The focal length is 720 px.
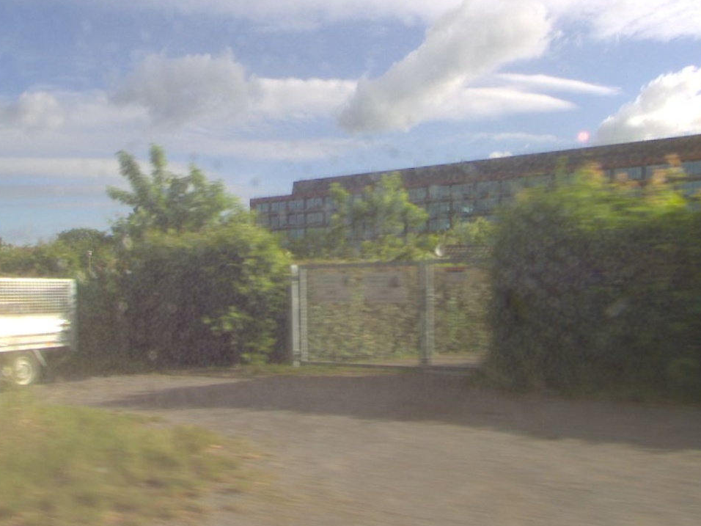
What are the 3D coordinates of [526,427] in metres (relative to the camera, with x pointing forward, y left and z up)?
(6.63, -1.50, -1.39)

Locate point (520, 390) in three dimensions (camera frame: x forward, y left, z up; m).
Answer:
(8.23, -1.81, -1.35)

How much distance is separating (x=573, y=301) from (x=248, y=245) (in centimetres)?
437

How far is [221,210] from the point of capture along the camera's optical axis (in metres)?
14.0

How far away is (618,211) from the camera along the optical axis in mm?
8916

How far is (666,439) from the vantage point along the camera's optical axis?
20.6 ft

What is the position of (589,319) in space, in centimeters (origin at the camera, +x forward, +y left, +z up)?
(836, -253, -60)

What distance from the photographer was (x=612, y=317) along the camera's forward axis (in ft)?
27.8

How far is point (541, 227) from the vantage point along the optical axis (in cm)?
856

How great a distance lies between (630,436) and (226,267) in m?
5.97

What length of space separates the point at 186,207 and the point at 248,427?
8688 mm

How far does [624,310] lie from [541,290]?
2.75 ft

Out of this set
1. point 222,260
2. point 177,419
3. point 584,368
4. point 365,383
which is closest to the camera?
point 177,419

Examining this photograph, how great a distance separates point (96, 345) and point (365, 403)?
628 cm

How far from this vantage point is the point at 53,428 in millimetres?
5809

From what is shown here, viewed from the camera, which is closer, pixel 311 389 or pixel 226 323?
pixel 311 389

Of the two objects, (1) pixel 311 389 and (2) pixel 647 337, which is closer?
(2) pixel 647 337

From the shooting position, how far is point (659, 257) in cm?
810

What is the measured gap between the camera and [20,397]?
6.54 metres

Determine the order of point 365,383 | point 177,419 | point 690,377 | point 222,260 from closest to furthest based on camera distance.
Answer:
point 177,419 → point 690,377 → point 365,383 → point 222,260

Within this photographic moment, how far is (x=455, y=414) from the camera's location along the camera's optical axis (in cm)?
711

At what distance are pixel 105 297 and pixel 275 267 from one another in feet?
11.2

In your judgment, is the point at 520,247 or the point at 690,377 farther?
the point at 520,247
